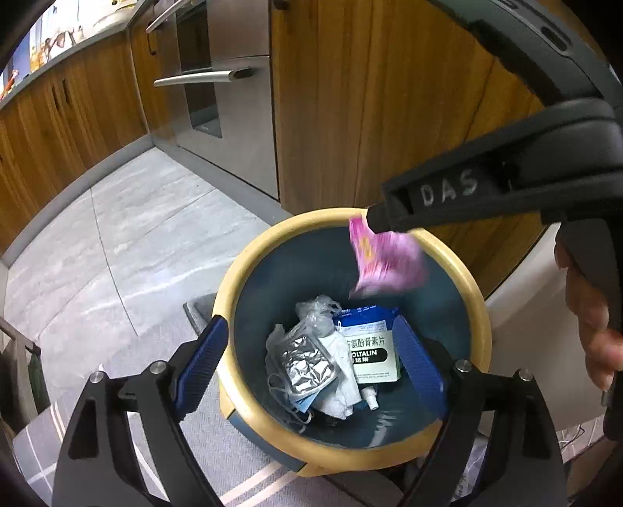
Can you tell if the point at x=263, y=69 is more than 50 centimeters away from the camera?
No

What depth would a depth sensor at the camera report for the point at x=404, y=186 (centimetres)?
6.4

Tell me which of the point at x=342, y=149 and the point at x=390, y=124 sits nearer to the lens.
point at x=390, y=124

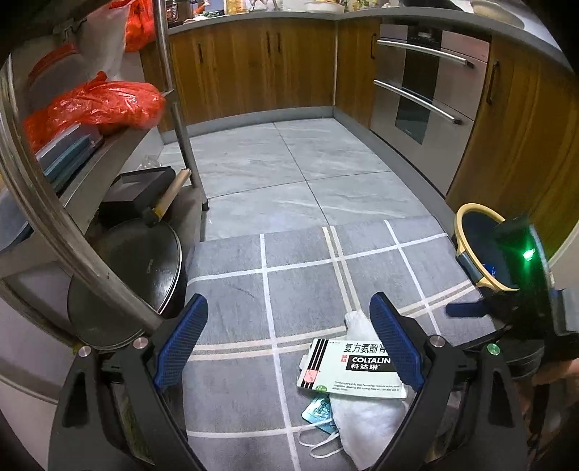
Can you tell if the point at x=361, y=99 is more than 200 centimeters away from the camera?
No

What depth would a depth sensor at the camera report for the point at x=383, y=69 (centimetres)?
73.6

Tell me which of the point at x=308, y=171 and the point at x=298, y=359 sits nearer to the lens.
point at x=298, y=359

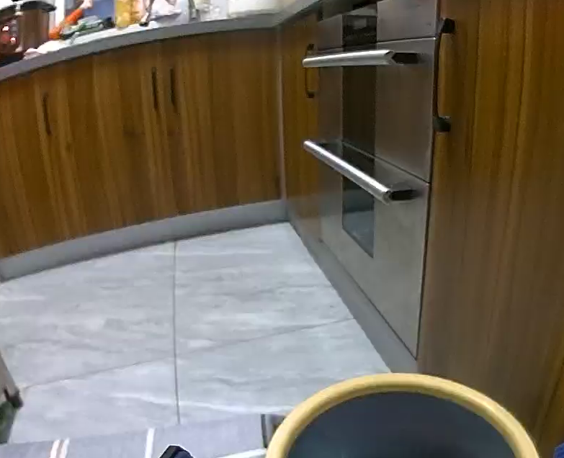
Can you tell if the point at x=84, y=267 is more than 100 centimeters away from the camera?
Yes

What depth would a depth sensor at the camera report for the point at x=258, y=101 (centimetres)?
156.1

Tell me which of the point at x=278, y=62 and the point at x=516, y=201 sits nearer to the lens.
point at x=516, y=201

